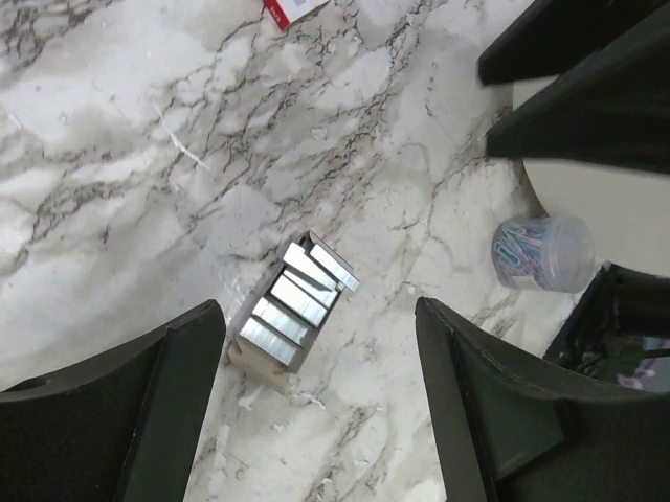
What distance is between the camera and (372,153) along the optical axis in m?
0.271

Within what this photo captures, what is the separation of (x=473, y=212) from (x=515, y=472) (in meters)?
0.277

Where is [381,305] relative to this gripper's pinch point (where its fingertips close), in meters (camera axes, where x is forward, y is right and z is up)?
(0.124, 0.036, -0.014)

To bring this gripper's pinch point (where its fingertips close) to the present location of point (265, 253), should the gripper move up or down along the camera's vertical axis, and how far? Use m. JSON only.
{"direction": "up", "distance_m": 0.020}

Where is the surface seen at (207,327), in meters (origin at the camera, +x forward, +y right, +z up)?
(0.130, -0.042, -0.023)

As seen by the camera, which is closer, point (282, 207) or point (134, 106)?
point (134, 106)

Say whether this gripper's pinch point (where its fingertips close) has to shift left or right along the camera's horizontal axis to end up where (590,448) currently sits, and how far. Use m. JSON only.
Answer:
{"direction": "right", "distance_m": 0.040}

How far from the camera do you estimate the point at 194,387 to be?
0.388 feet

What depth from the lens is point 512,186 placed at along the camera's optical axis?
14.00 inches

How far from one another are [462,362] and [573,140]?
9.9 centimetres

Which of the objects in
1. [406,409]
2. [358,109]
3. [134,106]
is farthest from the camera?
[406,409]

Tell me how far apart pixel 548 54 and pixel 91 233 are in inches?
8.49

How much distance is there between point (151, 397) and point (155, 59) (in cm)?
17.3

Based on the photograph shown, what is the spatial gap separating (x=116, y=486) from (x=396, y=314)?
219mm

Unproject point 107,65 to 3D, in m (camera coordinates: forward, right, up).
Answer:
(0.186, -0.106, 0.088)

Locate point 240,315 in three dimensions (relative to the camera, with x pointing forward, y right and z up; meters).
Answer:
(0.220, -0.053, -0.032)

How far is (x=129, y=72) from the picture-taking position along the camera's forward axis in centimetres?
19.1

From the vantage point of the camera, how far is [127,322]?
189mm

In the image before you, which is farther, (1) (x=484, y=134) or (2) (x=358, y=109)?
(1) (x=484, y=134)

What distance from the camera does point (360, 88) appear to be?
0.266 meters

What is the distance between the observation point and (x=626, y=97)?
12.9cm

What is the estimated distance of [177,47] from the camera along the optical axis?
203 millimetres

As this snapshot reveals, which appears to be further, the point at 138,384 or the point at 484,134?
the point at 484,134

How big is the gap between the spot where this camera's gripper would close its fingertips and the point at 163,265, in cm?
9.3

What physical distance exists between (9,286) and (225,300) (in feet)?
0.297

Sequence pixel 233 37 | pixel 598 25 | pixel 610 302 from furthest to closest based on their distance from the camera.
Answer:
1. pixel 610 302
2. pixel 233 37
3. pixel 598 25

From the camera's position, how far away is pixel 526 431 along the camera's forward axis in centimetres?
6.6
